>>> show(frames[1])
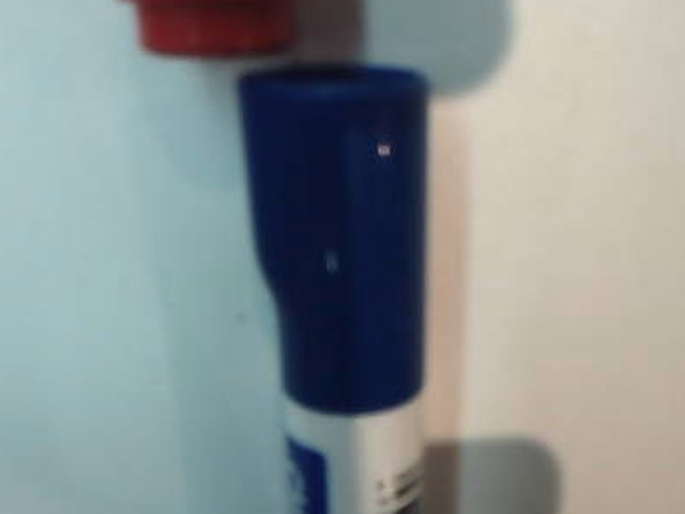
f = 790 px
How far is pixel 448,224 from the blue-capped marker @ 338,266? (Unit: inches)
A string stretched from pixel 448,224 to the blue-capped marker @ 338,266 would measure 0.8 in.
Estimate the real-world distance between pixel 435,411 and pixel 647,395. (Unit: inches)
Pixel 435,411 and pixel 647,395 sit about 1.0 in from each other.
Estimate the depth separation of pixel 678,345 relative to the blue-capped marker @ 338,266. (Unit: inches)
Along the optical axis, pixel 678,345 is offset behind the blue-capped marker @ 338,266 by 0.8 in.
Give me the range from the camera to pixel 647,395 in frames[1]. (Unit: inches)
Pixel 647,395 in frames[1] lies at roughly 3.6 in from the camera.
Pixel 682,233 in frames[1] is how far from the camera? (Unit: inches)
Relative to the camera, pixel 682,233 in frames[1] sits at a depth of 3.4 in.
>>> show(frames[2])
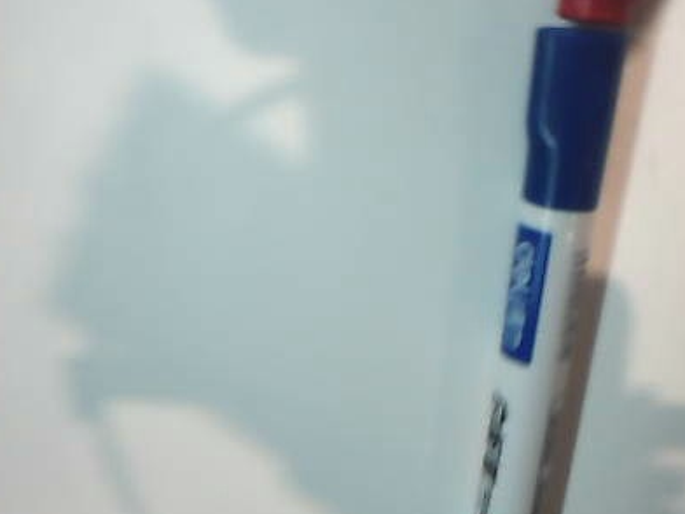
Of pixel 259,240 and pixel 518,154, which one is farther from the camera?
Ranking pixel 518,154 and pixel 259,240 by depth, the farther comes out as pixel 259,240.
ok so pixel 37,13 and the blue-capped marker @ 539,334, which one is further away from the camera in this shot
Checking pixel 37,13 against the blue-capped marker @ 539,334, the farther from the camera turns out to be pixel 37,13.
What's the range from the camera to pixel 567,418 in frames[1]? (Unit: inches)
From where the picture was taken, pixel 567,418 in frames[1] is about 3.7 in away.
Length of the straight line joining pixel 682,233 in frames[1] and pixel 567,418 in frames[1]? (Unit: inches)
A straight line from pixel 682,233 in frames[1] to pixel 567,418 in frames[1] would be 1.0 in long.
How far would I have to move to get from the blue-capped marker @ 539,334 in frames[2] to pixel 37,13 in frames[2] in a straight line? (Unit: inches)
The straight-line distance between the blue-capped marker @ 539,334 in frames[2] and pixel 37,13 in frames[2] is 4.8 in.
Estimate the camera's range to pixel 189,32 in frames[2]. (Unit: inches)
The camera sees pixel 189,32 in frames[2] at a depth of 6.6 in.
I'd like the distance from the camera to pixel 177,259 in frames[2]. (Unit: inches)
The z-distance from the camera to pixel 177,259 in frames[2] is 7.4 in.
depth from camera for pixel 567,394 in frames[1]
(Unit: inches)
The z-distance from the camera to pixel 567,394 in frames[1] is 3.6 in.
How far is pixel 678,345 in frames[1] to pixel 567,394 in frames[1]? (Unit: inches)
The segment joining pixel 678,345 in frames[1] and pixel 567,394 in frames[1] has a length of 0.6 in.
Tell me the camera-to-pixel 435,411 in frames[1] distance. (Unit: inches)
Looking through the camera, pixel 435,411 in frames[1] is about 3.6 in away.
